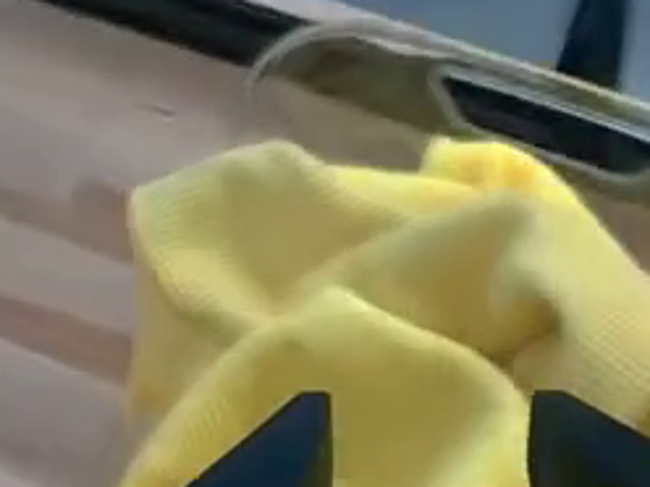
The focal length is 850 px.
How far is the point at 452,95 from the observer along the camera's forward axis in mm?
343

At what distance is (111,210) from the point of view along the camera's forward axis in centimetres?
34.7

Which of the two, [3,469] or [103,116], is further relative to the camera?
[103,116]

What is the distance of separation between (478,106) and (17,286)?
7.67 inches

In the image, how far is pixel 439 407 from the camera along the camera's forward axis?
17.4 cm

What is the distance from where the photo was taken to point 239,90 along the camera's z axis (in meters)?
0.362

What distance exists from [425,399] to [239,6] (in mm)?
233

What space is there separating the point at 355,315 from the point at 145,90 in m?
0.216

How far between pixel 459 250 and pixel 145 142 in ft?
0.653

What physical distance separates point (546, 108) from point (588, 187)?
0.035 m

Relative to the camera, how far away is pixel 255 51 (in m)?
0.361

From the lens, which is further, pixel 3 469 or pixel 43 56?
pixel 43 56

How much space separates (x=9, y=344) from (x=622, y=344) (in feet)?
0.799

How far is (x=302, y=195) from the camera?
0.221m

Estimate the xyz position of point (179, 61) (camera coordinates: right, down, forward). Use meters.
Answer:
(-0.061, -0.077, 0.369)

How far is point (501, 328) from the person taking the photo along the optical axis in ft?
0.605

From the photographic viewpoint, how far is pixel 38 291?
33.6 cm

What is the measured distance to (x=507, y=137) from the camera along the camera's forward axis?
336 mm

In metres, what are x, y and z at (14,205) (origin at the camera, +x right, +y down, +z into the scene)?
(-0.125, -0.015, 0.350)

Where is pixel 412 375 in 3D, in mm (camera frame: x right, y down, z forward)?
(18, 28, 176)
